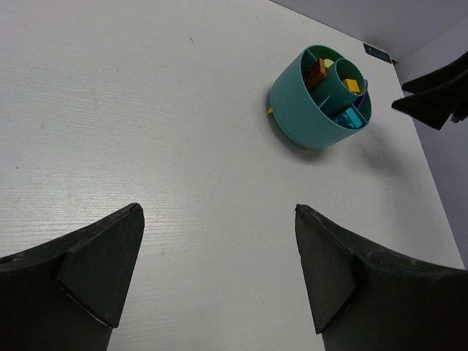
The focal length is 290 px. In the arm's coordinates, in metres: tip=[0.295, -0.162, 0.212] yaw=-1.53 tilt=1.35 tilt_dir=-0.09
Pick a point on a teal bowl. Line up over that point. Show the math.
Teal bowl: pixel (303, 117)
Spot straight below the gripper: (132, 260)
Gap right in the picture ≈ 0.197 m
Gap up in the picture ≈ 0.208 m
Picture right, in the arm's axes = (cos(yaw), sin(yaw)) = (cos(-1.53), sin(-1.53)) = (0.041, -0.999)
Picture up, in the arm's axes = (-sin(yaw), cos(yaw)) = (0.999, 0.041)
Move = gap right × picture right + gap up × picture up = 0.197 × (0.041, -0.999) + 0.208 × (0.999, 0.041) = (0.216, -0.188) m
Target = tip + move = (0.295, -0.162) + (0.216, -0.188) = (0.511, -0.350) m
Distance to move = √(0.216² + (-0.188)²) = 0.286 m
Lined up to begin with (within 0.02 m)? 0.286 ≥ 0.02, so no
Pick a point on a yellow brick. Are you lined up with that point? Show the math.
Yellow brick: pixel (352, 85)
Spot straight below the gripper: (132, 260)
Gap right in the picture ≈ 0.251 m
Gap up in the picture ≈ 0.252 m
Picture right, in the arm's axes = (cos(yaw), sin(yaw)) = (cos(-1.53), sin(-1.53)) = (0.041, -0.999)
Picture up, in the arm's axes = (-sin(yaw), cos(yaw)) = (0.999, 0.041)
Move = gap right × picture right + gap up × picture up = 0.251 × (0.041, -0.999) + 0.252 × (0.999, 0.041) = (0.262, -0.240) m
Target = tip + move = (0.295, -0.162) + (0.262, -0.240) = (0.557, -0.402) m
Distance to move = √(0.262² + (-0.240)²) = 0.355 m
Lined up (within 0.02 m)? 0.355 ≥ 0.02, so no
